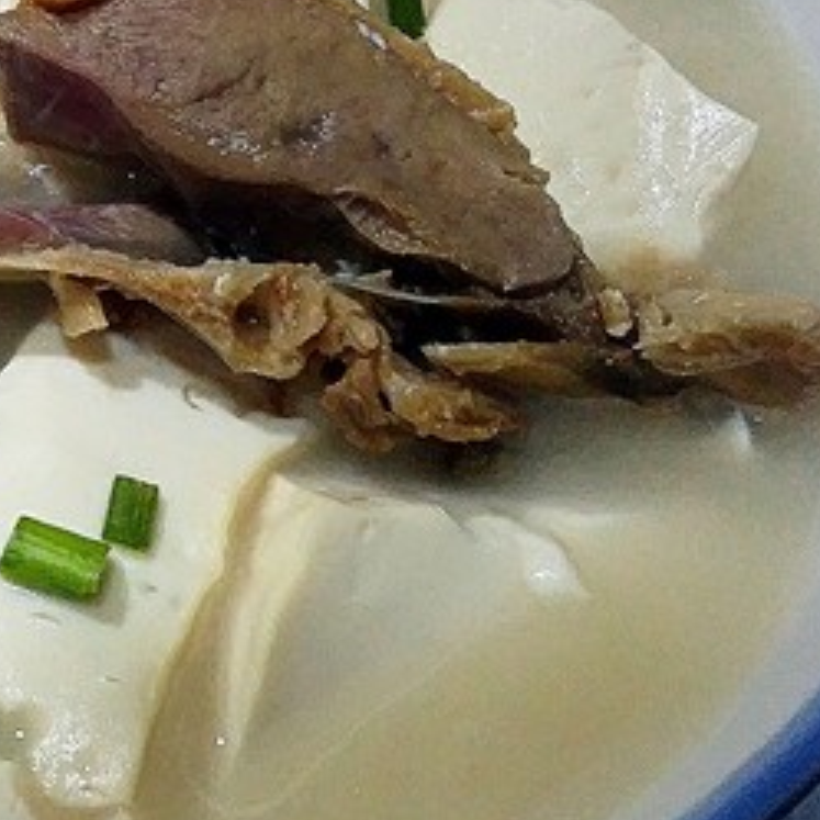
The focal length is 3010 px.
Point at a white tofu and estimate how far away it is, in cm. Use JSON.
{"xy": [143, 594], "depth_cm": 24.7}
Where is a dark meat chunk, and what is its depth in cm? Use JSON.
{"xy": [278, 116], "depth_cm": 25.9}
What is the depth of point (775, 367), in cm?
26.3
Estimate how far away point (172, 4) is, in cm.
26.4
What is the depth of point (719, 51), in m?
0.306
